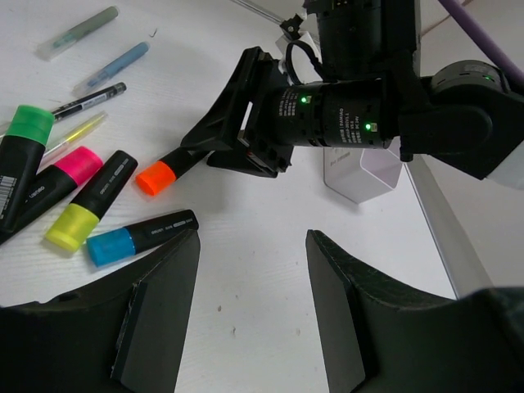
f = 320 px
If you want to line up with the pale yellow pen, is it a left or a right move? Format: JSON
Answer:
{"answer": "left"}
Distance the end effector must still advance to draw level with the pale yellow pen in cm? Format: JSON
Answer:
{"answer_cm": 13.1}
